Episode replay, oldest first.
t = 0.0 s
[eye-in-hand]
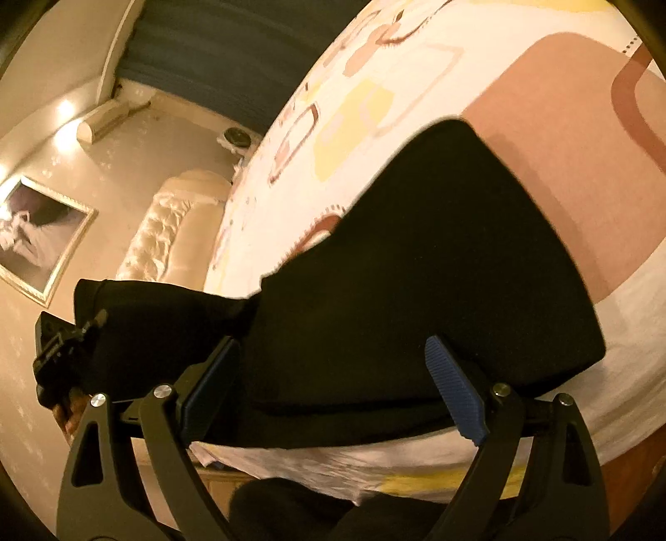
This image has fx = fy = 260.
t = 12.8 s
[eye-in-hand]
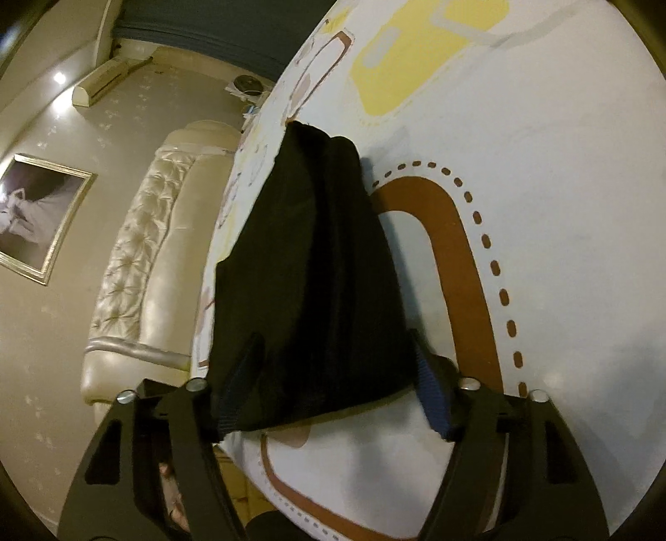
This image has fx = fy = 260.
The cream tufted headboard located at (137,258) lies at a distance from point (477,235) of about 1331 mm.
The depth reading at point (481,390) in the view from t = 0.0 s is 65 mm.
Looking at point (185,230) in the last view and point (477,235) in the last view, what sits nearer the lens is point (477,235) in the last view.
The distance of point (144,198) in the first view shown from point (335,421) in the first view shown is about 2235 mm.
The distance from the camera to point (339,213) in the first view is 285 mm.
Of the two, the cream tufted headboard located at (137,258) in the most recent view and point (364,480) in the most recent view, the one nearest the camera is point (364,480) in the most recent view.
